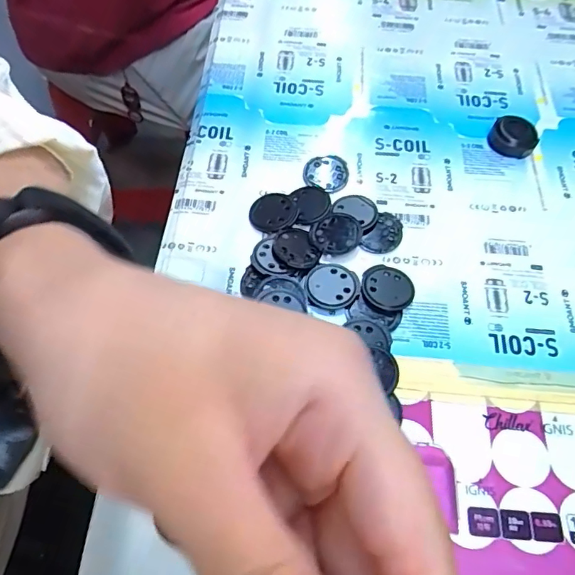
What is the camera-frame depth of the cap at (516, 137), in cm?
33.6
